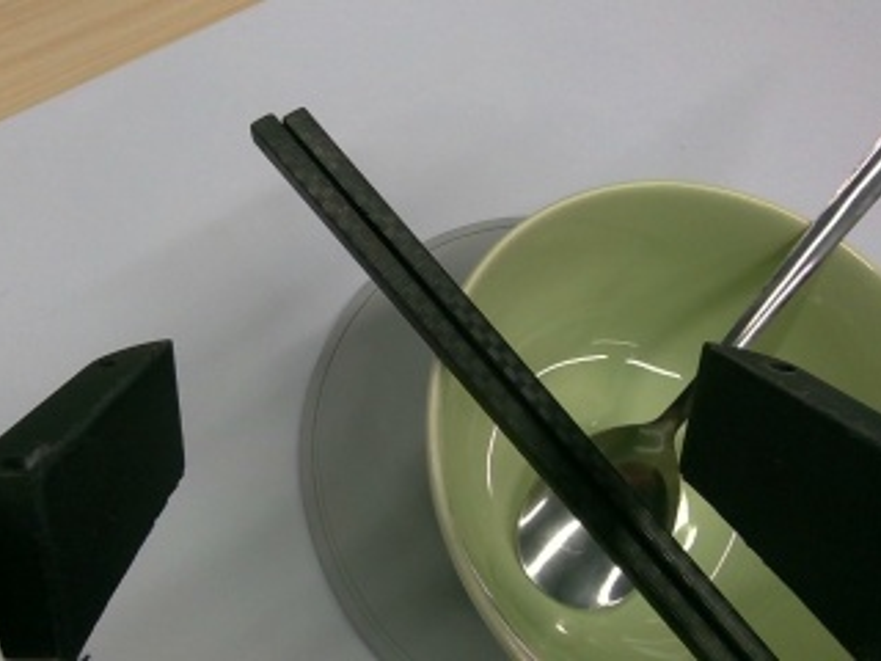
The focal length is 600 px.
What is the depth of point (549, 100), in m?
0.235
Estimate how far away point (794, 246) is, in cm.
13.9
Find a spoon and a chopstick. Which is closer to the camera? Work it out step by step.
Spoon: at (568, 565), depth: about 14.8 cm
Chopstick: at (463, 337), depth: about 11.6 cm
Compare the depths: 11.6 < 14.8
Closer to the camera: chopstick
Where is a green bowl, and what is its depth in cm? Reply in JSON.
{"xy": [620, 279], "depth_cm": 16.3}
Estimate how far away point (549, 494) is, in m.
0.153
